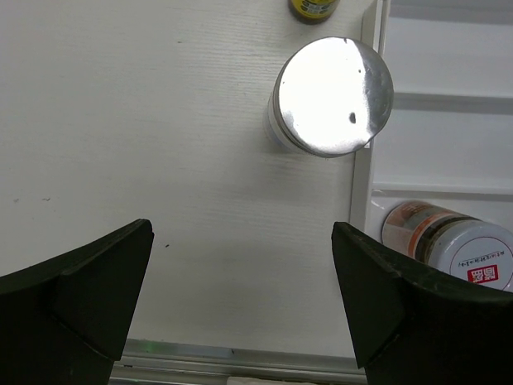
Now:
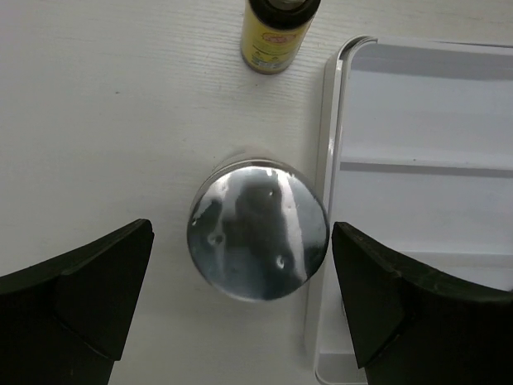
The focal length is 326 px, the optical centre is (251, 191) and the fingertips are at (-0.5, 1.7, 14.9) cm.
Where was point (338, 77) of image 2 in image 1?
[379, 15]
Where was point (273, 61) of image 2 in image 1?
[322, 2]
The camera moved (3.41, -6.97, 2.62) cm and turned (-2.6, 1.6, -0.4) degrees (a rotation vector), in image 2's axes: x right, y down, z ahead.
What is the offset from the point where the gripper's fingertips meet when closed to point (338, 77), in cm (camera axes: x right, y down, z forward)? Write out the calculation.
Same point in image 1: (379, 15)
Lens distortion: small
Corrected for the turn = (379, 15) rotated by (2.6, -1.6, 0.4) degrees = (373, -2)
Disparity in y = -2 - 77 = -79 px
Pixels from centre = -2 - 191 = -193 px
Depth = (focal length * move down - pixels from centre * move ahead) / disparity = (326 * (-6.97) - (-193) * 2.62) / (-79) = (-2272.22 - (-505.66)) / (-79) = -1766.56 / (-79) = 22.4 cm
Right of the camera = (x - centre x) * depth / focal length = (338 - 251) * 22.4 / 326 = 6.0 cm
Down from the camera = (y - centre y) * depth / focal length = (77 - 191) * 22.4 / 326 = -7.8 cm
From the fingertips = (right, down, depth) - fingertips = (6.0, -7.8, 22.4) - (-0.5, 1.7, 14.9) = (6.5, -9.5, 7.5) cm
Between the fingers? no
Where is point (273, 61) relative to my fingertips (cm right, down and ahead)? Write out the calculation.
Same point in image 1: (322, 2)
Lens distortion: small
Corrected for the turn = (322, 2) rotated by (2.6, -1.6, 0.4) degrees = (316, -17)
Disparity in y = -17 - 61 = -78 px
Pixels from centre = -17 - 191 = -208 px
Depth = (focal length * move down - pixels from centre * move ahead) / disparity = (326 * (-6.97) - (-208) * 2.62) / (-78) = (-2272.22 - (-544.96)) / (-78) = -1727.26 / (-78) = 22.1 cm
Right of the camera = (x - centre x) * depth / focal length = (273 - 251) * 22.1 / 326 = 1.5 cm
Down from the camera = (y - centre y) * depth / focal length = (61 - 191) * 22.1 / 326 = -8.8 cm
From the fingertips = (right, down, depth) - fingertips = (1.5, -8.8, 22.1) - (-0.5, 1.7, 14.9) = (2.0, -10.5, 7.2) cm
Between the fingers? no
